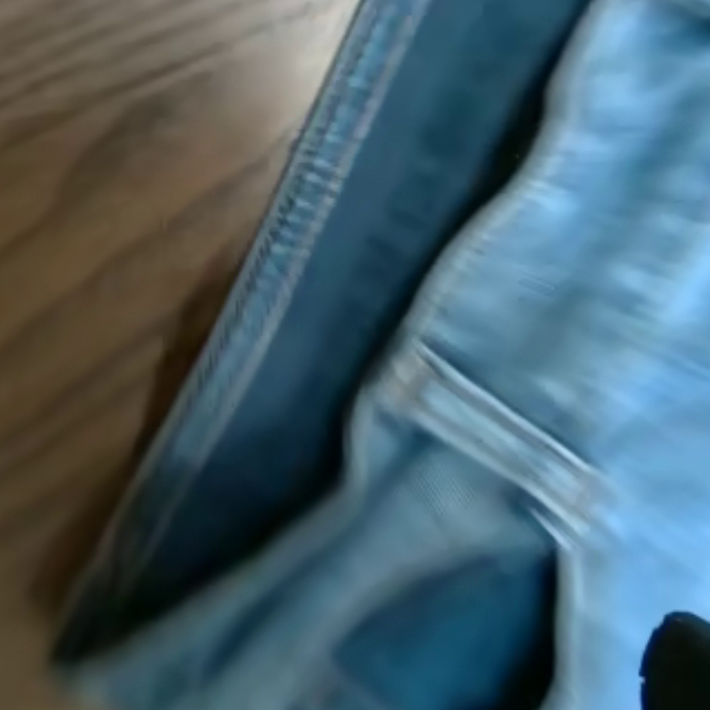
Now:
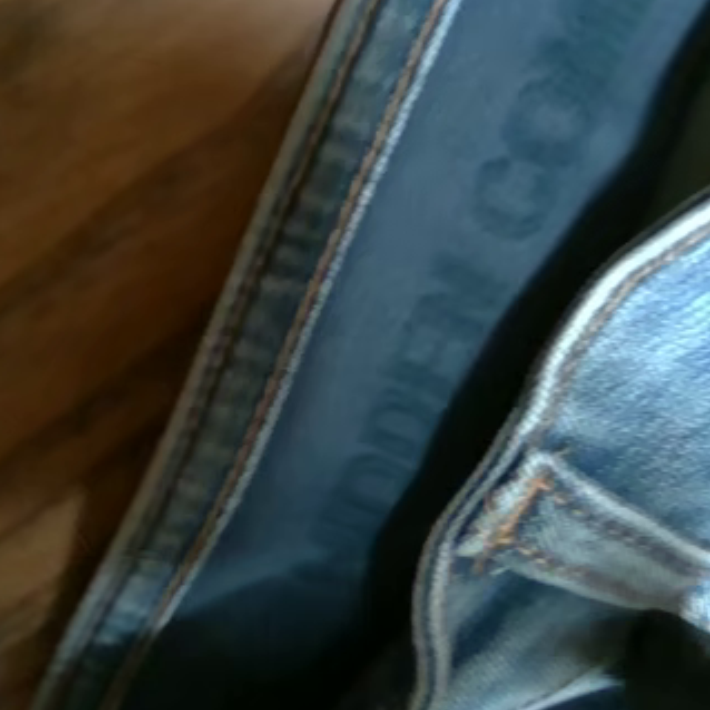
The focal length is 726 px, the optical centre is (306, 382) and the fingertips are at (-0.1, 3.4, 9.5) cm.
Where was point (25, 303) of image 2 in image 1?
[142, 252]
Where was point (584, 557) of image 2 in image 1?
[458, 419]
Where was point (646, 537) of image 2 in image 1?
[495, 412]
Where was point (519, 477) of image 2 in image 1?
[417, 362]
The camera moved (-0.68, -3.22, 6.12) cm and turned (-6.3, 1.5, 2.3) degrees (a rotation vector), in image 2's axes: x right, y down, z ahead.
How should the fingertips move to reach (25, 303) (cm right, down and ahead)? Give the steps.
Match in image 1: (142, 252)
Lens distortion: small
Without the rotation = (142, 252) rotated by (6.3, -1.5, -2.3) degrees = (110, 174)
Disparity in y = 174 - 303 = -129 px
Pixels from centre = 174 - 382 = -208 px
Depth = (focal length × move down - pixels from centre × move ahead) / disparity = (726 × (-3.22) - (-208) × 6.12) / (-129) = (-2337.72 - (-1272.96)) / (-129) = -1064.76 / (-129) = 8.3 cm
Right of the camera = (x - centre x) × depth / focal length = (25 - 306) × 8.3 / 726 = -3.2 cm
Down from the camera = (y - centre y) × depth / focal length = (303 - 382) × 8.3 / 726 = -0.9 cm
From the fingertips = (right, down, depth) - fingertips = (-3.2, -0.9, 8.3) - (-0.1, 3.4, 9.5) = (-3.1, -4.3, -1.2) cm
Would the fingertips close on that exact spot? no
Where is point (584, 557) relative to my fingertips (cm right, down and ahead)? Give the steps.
Match in image 1: (458, 419)
Lens distortion: small
Without the rotation = (458, 419) rotated by (6.3, -1.5, -2.3) degrees = (438, 333)
Disparity in y = 333 - 557 = -224 px
Pixels from centre = 333 - 382 = -49 px
Depth = (focal length × move down - pixels from centre × move ahead) / disparity = (726 × (-3.22) - (-49) × 6.12) / (-224) = (-2337.72 - (-299.88)) / (-224) = -2037.84 / (-224) = 9.1 cm
Right of the camera = (x - centre x) × depth / focal length = (584 - 306) × 9.1 / 726 = 3.5 cm
Down from the camera = (y - centre y) × depth / focal length = (557 - 382) × 9.1 / 726 = 2.2 cm
From the fingertips = (right, down, depth) - fingertips = (3.5, 2.2, 9.1) - (-0.1, 3.4, 9.5) = (3.6, -1.2, -0.4) cm
Would the fingertips close on that exact spot? maybe
